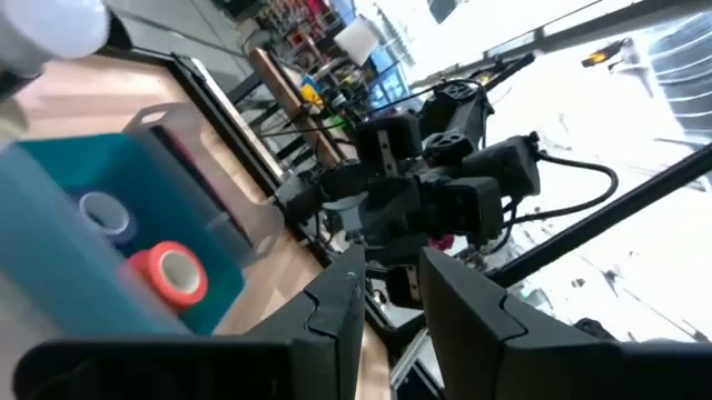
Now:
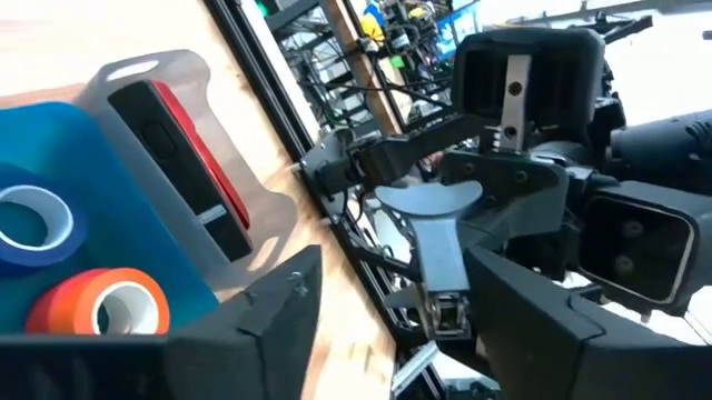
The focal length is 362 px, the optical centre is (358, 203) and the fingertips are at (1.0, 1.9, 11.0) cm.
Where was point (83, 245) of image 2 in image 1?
[139, 233]
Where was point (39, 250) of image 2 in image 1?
[115, 233]
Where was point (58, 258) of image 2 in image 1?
[127, 237]
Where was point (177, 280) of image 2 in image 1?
[214, 261]
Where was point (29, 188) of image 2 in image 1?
[99, 194]
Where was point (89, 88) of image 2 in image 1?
[131, 127]
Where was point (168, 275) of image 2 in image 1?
[205, 256]
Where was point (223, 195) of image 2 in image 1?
[227, 206]
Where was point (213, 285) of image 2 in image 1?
[240, 266]
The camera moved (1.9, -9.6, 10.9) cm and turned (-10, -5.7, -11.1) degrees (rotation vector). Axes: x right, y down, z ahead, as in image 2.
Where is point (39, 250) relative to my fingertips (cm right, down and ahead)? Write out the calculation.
Match in image 1: (115, 233)
Lens distortion: small
Without the rotation = (115, 233) rotated by (10, 5.7, 11.1) degrees = (166, 128)
Disparity in x = 166 - 39 = 127 px
Pixels from centre = 166 - 358 = -192 px
Depth = (focal length · move right - pixels from centre · move ahead) / disparity = (362 · 1.9 - (-192) · 10.9) / 127 = (687.8 - (-2092.8)) / 127 = 2780.6 / 127 = 21.9 cm
Right of the camera ≈ -19.6 cm
Down from the camera ≈ 2.9 cm
From the fingertips = (right, down, depth) - fingertips = (-19.6, 2.9, 21.9) - (1.0, 1.9, 11.0) = (-20.6, 1.0, 10.9) cm
Is that point where the fingertips would close? no
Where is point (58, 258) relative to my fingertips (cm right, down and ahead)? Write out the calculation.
Match in image 1: (127, 237)
Lens distortion: small
Without the rotation = (127, 237) rotated by (10, 5.7, 11.1) degrees = (177, 134)
Disparity in y = 134 - 258 = -124 px
Pixels from centre = 134 - 203 = -69 px
Depth = (focal length · move down - pixels from centre · move ahead) / disparity = (362 · (-9.6) - (-69) · 10.9) / (-124) = (-3475.2 - (-752.1)) / (-124) = -2723.1 / (-124) = 22.0 cm
Right of the camera ≈ -18.6 cm
Down from the camera ≈ 3.4 cm
From the fingertips = (right, down, depth) - fingertips = (-18.6, 3.4, 22.0) - (1.0, 1.9, 11.0) = (-19.6, 1.5, 11.0) cm
Is that point where the fingertips would close? no
